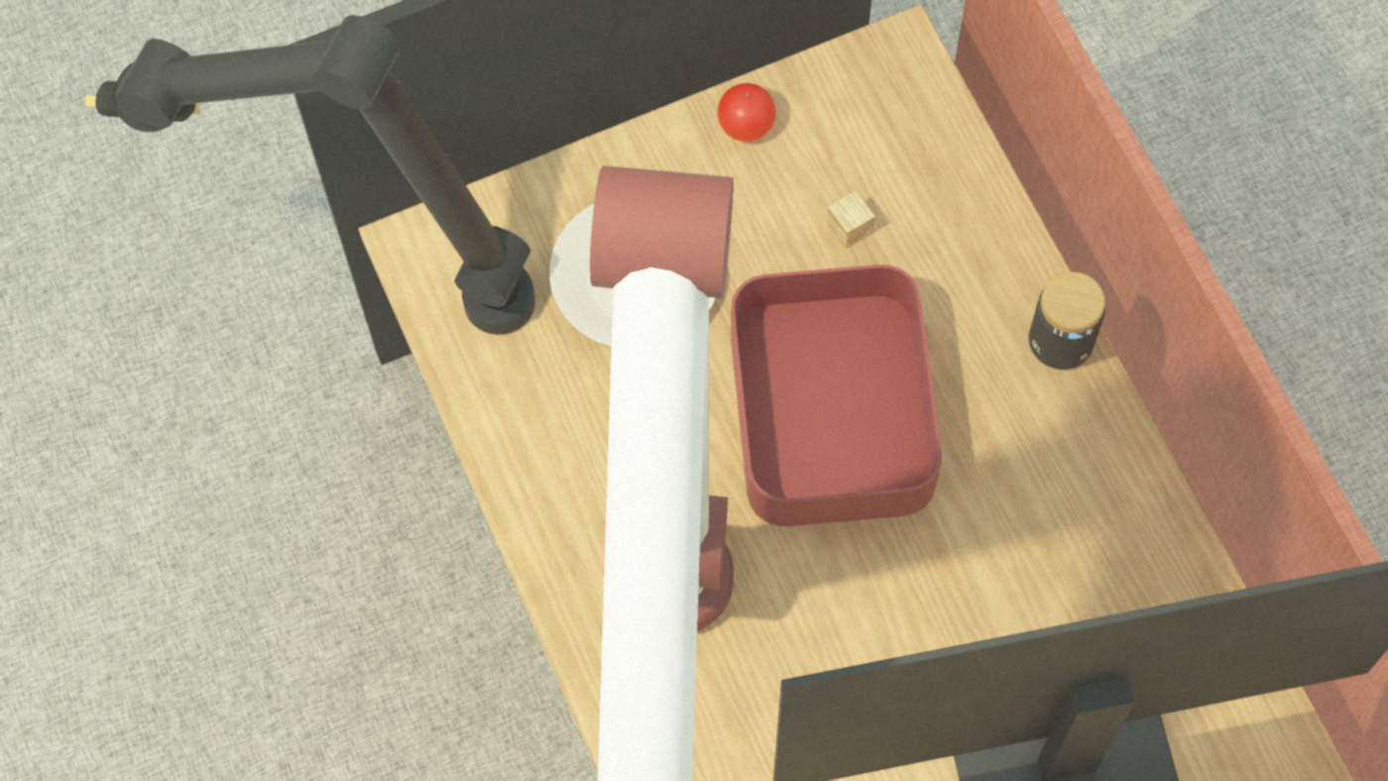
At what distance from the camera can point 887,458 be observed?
8.992ft

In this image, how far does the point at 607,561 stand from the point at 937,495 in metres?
0.845

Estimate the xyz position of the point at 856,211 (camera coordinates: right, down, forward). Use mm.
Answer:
(180, -199, 2811)

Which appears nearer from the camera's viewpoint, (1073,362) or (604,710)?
(604,710)

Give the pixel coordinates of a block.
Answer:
[851,219]

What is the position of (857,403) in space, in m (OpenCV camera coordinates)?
(0.178, 0.015, 2.765)

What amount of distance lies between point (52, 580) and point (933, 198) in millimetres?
1341

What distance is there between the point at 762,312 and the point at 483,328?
0.309 m

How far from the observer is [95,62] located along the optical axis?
370.7 centimetres

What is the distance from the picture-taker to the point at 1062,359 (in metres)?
2.749

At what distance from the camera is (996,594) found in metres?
2.684

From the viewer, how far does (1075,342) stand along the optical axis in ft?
8.879

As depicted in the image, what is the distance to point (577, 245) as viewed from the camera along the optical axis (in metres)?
2.830

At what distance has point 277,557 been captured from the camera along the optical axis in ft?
11.200

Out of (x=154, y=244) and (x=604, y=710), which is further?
(x=154, y=244)

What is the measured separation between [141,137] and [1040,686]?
1847mm

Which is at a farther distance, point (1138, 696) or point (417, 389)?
point (417, 389)

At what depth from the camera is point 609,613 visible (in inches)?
76.38

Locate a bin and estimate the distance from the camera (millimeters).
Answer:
(834,395), 2769 millimeters
